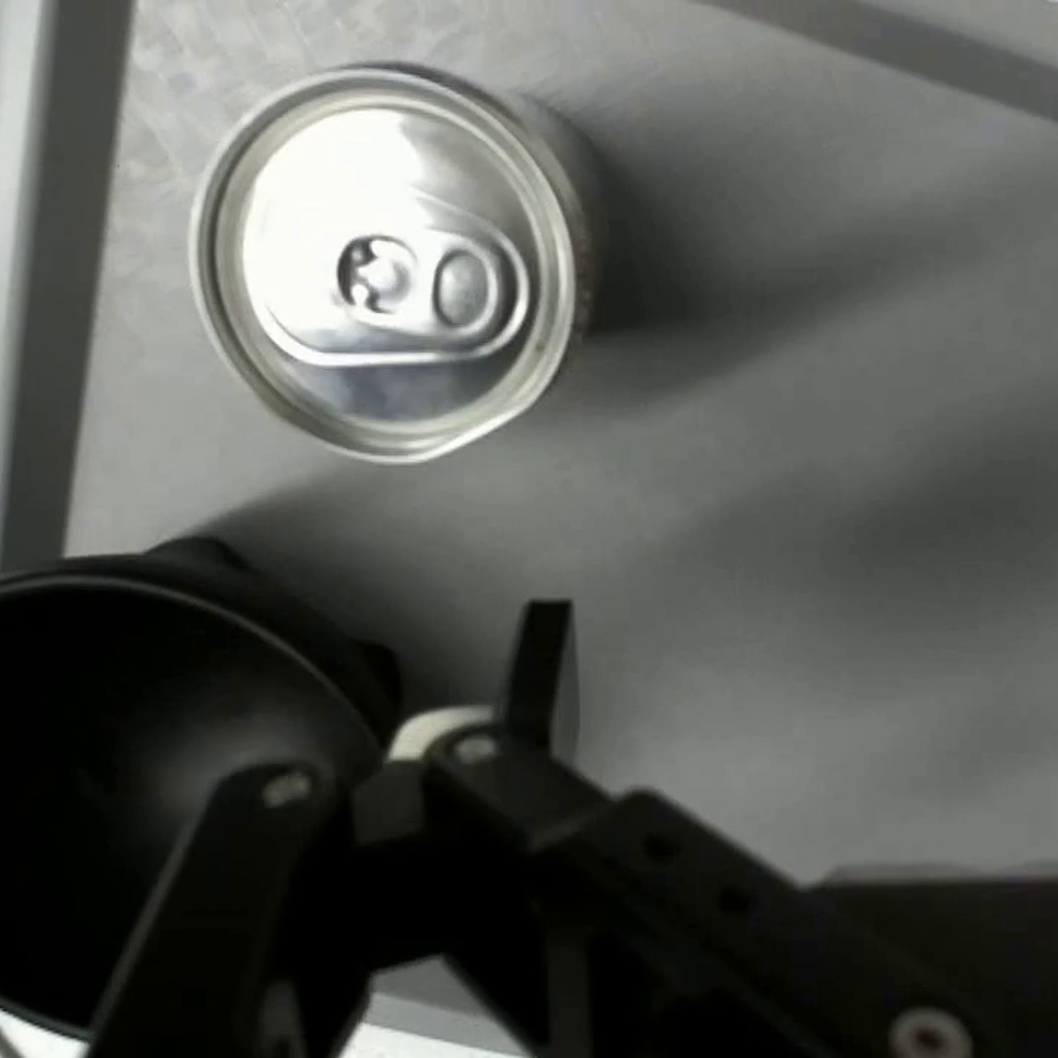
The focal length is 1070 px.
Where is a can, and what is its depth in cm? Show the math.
Location: (394, 244)
Edges: (197, 198), (584, 327)
Apparent span = sqrt((584 - 197)**2 + (327 - 198)**2) = 408 px
Physical span ~ 5.8 cm
Depth = focal length * physical span / apparent span = 1070 * 5.8 / 408 = 15.2 cm
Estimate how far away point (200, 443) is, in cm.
26.7
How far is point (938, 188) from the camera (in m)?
0.25
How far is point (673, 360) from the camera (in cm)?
26.3
